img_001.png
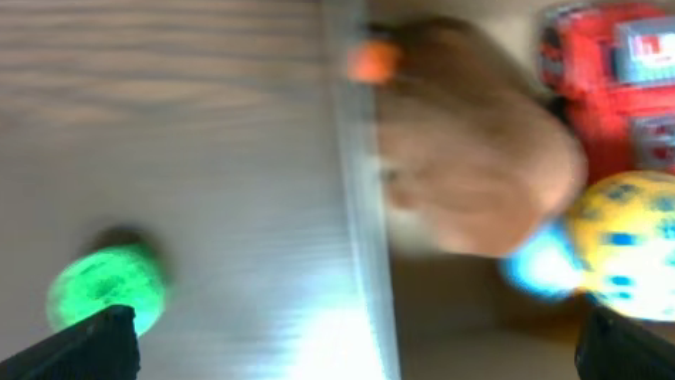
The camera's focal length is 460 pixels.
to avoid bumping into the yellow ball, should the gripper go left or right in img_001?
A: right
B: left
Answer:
B
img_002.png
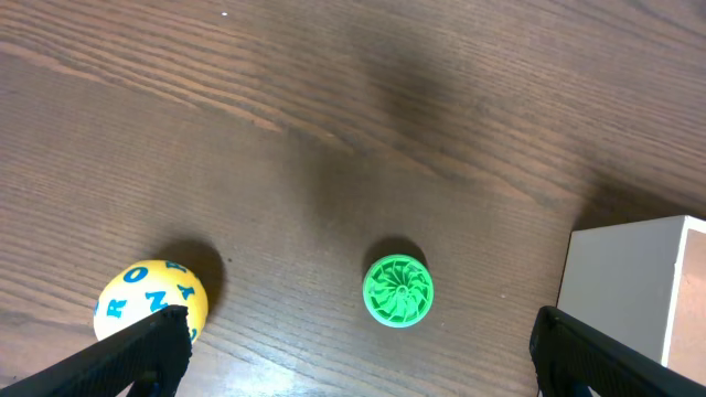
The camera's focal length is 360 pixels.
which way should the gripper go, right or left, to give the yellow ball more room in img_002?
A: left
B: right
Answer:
B
